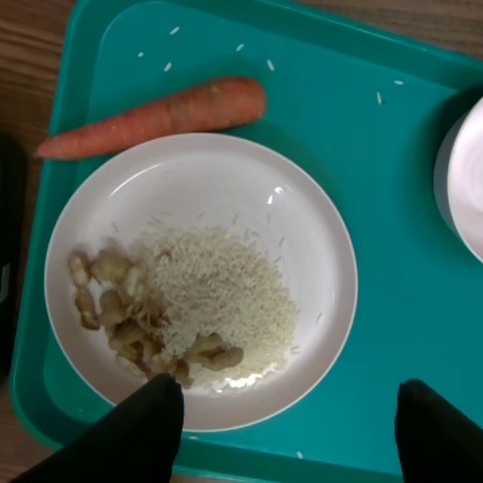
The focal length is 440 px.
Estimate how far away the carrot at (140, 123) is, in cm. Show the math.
Actual span ≈ 12.5 cm
Edge pixels: (38, 149), (263, 93)
Span in pixels = sqrt((263 - 38)^2 + (149 - 93)^2) = 232 px
Distance from the camera = focal length * actual span / span in pixels = 440 * 12.5 / 232 = 23.7 cm
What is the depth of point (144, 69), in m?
0.254
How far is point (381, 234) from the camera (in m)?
0.287
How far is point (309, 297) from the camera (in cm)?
28.2
